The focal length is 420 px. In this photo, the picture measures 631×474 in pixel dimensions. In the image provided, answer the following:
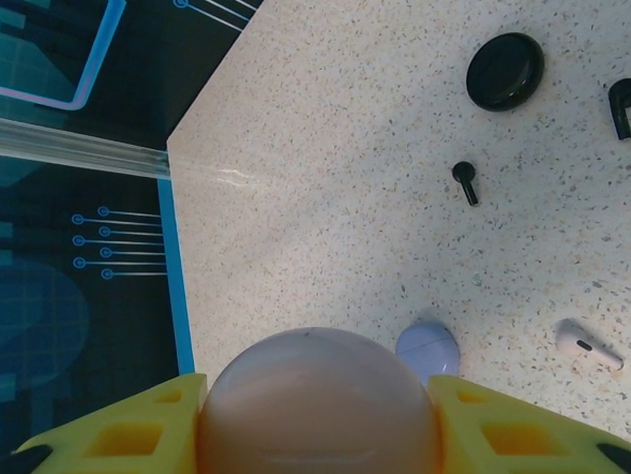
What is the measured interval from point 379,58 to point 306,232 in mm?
178

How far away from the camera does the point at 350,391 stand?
75mm

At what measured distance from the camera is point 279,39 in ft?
1.634

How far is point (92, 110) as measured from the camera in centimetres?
65.2

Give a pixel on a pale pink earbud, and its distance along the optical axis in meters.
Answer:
[587,345], 0.227 meters

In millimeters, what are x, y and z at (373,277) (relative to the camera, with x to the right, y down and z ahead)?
(50, 35, 364)

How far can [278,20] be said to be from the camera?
1.649 feet

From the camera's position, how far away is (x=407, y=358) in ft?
1.009

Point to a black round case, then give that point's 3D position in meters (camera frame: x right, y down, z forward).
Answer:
[505, 71], at (0.122, -0.106, 0.269)

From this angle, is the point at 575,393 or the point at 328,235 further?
the point at 328,235

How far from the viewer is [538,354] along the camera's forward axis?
0.847ft

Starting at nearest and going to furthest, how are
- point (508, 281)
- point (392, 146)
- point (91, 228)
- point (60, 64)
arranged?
point (508, 281), point (392, 146), point (60, 64), point (91, 228)

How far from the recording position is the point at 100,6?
500 millimetres

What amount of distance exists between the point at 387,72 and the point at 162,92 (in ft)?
1.366

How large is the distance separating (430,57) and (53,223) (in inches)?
23.48

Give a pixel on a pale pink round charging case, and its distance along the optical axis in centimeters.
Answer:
(319, 413), 7.5 centimeters

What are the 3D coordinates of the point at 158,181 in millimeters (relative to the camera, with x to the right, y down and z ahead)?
(-297, -104, 790)

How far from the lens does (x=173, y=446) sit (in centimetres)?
6.4

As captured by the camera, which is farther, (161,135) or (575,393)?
(161,135)

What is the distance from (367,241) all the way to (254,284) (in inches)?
7.26

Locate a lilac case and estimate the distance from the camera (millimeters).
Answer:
[429, 349], 296 millimeters
